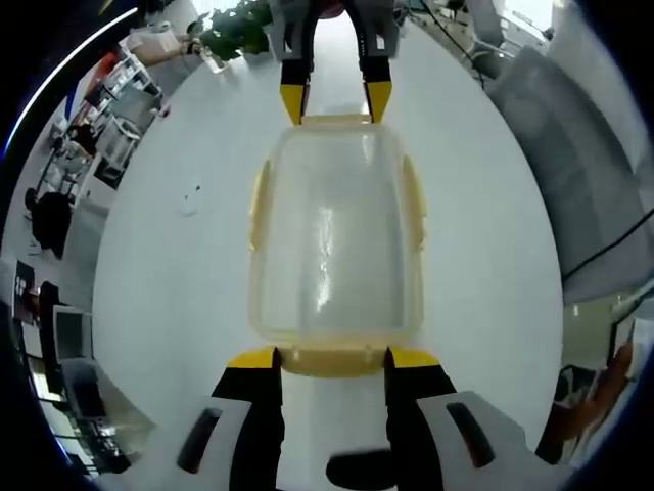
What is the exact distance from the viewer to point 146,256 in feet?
1.082

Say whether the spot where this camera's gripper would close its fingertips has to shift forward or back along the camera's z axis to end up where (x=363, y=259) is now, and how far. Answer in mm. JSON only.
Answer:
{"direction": "forward", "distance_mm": 72}

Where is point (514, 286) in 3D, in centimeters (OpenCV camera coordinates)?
(22.1, 5.0, 19.2)

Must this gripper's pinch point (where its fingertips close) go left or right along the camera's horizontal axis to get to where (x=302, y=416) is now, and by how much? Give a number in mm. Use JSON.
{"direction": "left", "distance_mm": 33}

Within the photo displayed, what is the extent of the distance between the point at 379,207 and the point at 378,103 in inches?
3.91

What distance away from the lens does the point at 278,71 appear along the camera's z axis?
1.418ft

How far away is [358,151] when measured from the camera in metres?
0.225

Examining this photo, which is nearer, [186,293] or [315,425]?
[315,425]

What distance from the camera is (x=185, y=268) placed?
0.292 meters

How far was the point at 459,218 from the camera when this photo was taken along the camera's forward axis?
23.2cm

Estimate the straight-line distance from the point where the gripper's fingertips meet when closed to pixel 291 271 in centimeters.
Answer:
9.0

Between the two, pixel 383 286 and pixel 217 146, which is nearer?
pixel 383 286

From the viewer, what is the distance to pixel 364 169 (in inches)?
8.57

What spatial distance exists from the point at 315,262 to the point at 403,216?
9.6 cm

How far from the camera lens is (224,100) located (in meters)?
0.442

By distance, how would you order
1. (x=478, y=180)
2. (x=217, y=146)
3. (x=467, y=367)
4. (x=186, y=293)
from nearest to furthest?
(x=467, y=367) < (x=478, y=180) < (x=186, y=293) < (x=217, y=146)

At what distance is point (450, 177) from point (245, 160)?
1.053 ft

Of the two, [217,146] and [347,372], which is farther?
[217,146]

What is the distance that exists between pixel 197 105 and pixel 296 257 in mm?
675

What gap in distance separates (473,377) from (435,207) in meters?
0.211

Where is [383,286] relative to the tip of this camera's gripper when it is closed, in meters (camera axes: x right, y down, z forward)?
(0.048, -0.014, 0.064)

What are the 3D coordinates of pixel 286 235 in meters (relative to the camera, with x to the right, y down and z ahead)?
(-0.046, -0.010, 0.212)

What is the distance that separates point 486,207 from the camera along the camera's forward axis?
0.227 m

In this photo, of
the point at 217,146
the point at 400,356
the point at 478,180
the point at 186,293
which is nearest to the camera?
the point at 400,356

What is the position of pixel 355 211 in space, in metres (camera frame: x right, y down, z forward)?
(0.022, -0.034, 0.209)

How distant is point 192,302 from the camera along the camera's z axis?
272 millimetres

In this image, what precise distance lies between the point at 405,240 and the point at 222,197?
28.5cm
